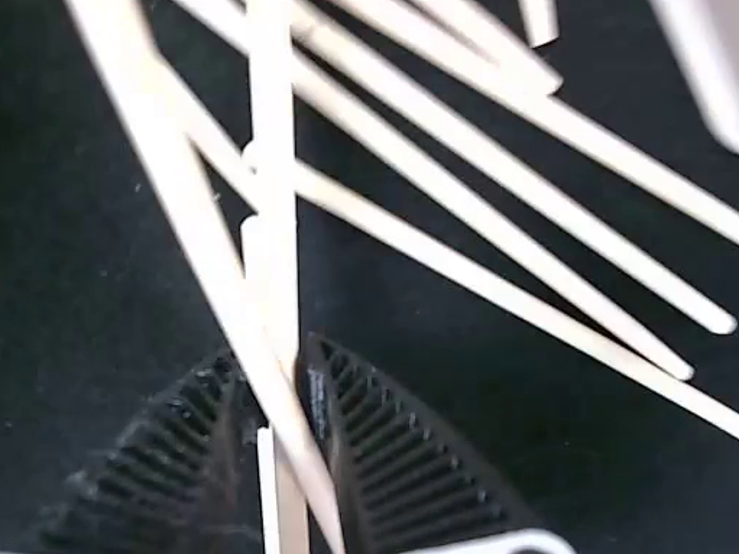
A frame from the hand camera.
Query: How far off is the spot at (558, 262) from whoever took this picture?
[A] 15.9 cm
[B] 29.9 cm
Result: A
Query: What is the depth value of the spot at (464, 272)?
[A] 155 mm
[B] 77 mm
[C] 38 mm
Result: A
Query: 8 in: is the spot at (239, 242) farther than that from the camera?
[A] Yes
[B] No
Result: B
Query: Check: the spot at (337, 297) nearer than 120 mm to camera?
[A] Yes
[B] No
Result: B
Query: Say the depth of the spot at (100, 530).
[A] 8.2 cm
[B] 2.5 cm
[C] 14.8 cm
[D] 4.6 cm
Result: A
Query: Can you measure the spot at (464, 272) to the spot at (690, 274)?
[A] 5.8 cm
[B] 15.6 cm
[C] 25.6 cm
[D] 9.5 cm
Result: A
